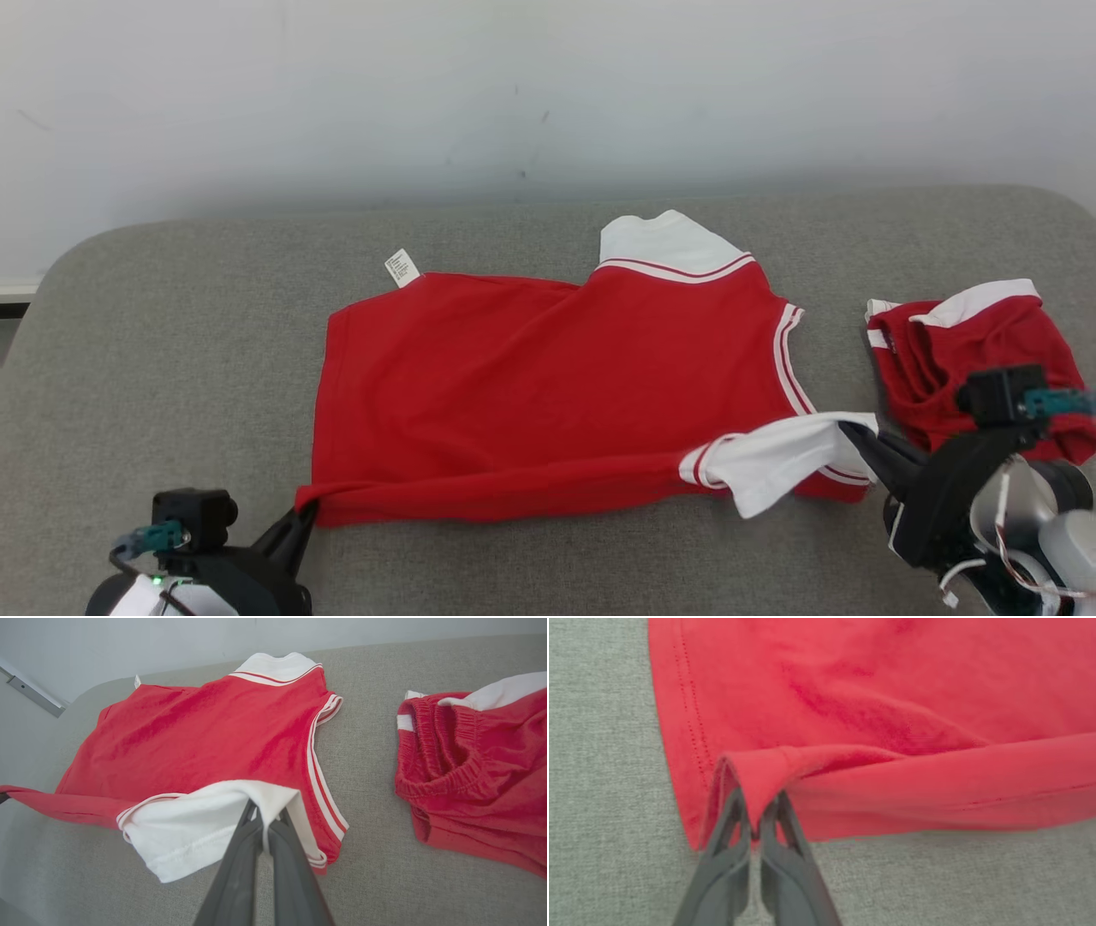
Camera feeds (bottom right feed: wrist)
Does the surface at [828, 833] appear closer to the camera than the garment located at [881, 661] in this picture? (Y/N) Y
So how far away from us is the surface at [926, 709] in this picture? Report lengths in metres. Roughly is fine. 0.20 metres, roughly.
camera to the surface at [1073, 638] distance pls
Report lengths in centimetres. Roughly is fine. The camera is 28 centimetres from the surface at [1073, 638].
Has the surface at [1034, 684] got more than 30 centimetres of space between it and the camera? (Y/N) N
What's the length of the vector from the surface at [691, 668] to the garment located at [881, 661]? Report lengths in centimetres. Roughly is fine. I get 10 centimetres.
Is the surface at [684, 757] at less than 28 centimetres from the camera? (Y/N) Y
